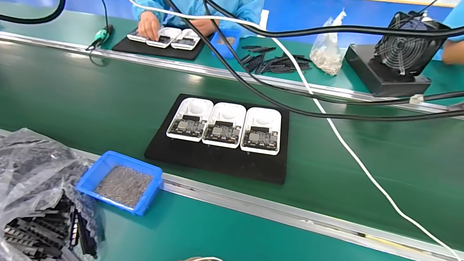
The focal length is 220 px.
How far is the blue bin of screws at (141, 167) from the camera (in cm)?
47.3
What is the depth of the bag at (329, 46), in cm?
76.5
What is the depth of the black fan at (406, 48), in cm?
65.4
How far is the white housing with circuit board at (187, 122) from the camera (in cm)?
61.1
